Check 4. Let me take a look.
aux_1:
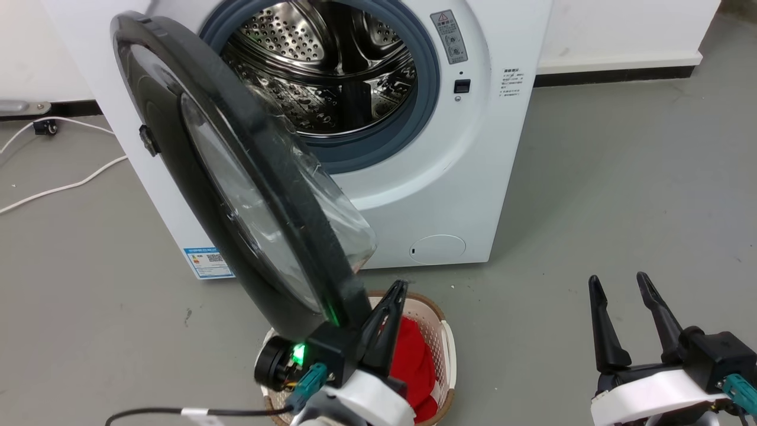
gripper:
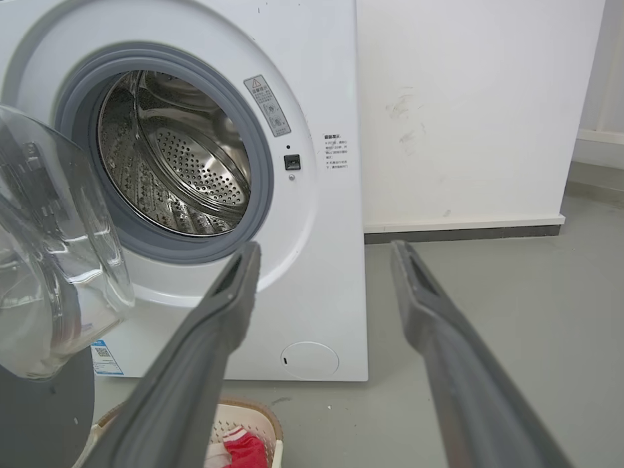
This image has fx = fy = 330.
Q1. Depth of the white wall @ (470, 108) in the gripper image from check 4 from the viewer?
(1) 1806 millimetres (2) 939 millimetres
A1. (2) 939 millimetres

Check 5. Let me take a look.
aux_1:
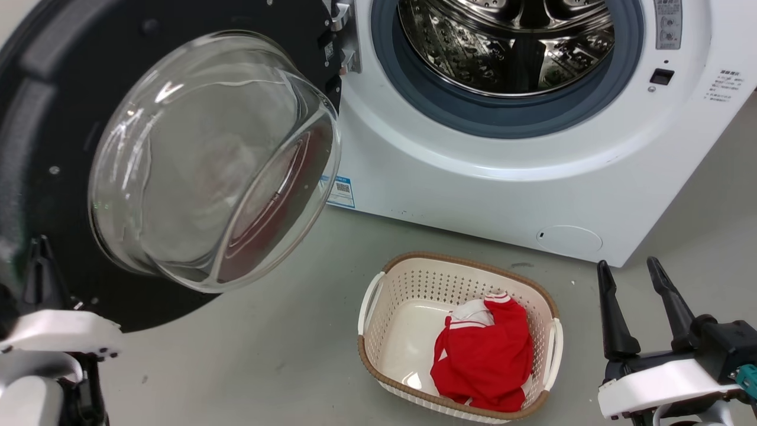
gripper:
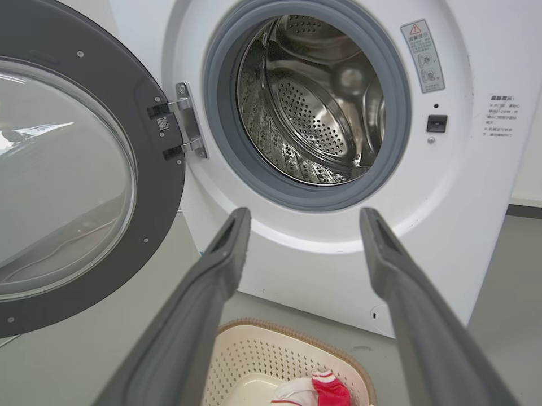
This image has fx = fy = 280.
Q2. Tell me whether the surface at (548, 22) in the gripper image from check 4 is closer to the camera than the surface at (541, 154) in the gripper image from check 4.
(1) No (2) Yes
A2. (2) Yes

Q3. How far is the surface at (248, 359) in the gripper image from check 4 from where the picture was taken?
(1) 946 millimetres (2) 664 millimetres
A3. (2) 664 millimetres

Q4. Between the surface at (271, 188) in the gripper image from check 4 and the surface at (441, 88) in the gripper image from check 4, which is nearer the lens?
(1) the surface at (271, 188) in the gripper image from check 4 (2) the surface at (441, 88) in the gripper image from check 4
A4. (1) the surface at (271, 188) in the gripper image from check 4

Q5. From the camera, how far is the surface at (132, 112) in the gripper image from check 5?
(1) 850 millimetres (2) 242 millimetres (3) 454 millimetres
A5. (3) 454 millimetres

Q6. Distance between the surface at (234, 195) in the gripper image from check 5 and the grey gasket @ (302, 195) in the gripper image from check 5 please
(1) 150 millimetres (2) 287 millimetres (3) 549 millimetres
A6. (1) 150 millimetres

